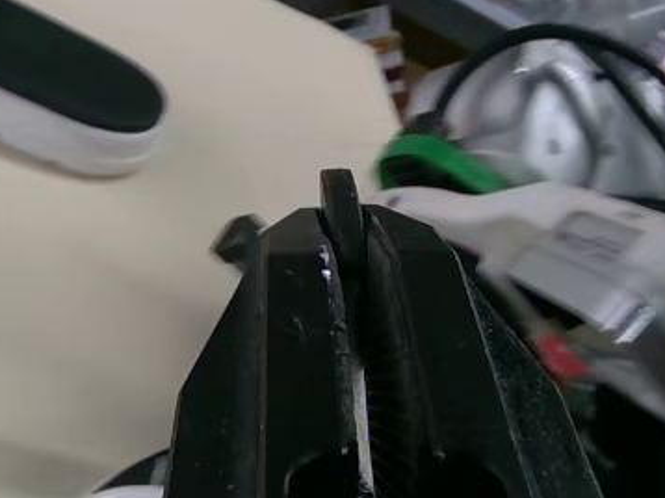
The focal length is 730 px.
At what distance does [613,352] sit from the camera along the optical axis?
0.153m

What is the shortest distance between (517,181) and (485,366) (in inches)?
5.86

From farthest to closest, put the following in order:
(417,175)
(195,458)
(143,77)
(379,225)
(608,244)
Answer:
(143,77) > (417,175) > (608,244) > (379,225) > (195,458)

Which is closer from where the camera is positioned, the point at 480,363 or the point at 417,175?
the point at 480,363

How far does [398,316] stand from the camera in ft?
0.235

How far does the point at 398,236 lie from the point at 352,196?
0.016 m

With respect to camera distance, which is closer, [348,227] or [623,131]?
[348,227]

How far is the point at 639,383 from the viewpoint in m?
0.156

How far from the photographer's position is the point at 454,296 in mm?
74

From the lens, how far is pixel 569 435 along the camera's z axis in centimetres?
6.7

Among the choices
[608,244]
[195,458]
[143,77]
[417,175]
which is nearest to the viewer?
[195,458]

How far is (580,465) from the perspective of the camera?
0.065 m

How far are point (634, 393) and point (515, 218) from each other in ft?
0.150

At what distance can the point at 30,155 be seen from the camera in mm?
300

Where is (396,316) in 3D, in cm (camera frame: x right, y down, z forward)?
(0.6, 0.6, 7.2)

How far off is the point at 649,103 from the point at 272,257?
0.564ft

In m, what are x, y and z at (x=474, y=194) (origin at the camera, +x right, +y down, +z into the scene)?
(0.038, -0.015, 0.199)

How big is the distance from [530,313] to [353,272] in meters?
0.090

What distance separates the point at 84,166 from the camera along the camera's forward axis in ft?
1.004

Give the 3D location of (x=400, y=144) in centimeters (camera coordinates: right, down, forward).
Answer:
(2.0, -3.1, 21.4)

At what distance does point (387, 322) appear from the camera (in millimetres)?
74

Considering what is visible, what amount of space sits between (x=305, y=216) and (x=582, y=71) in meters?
0.162
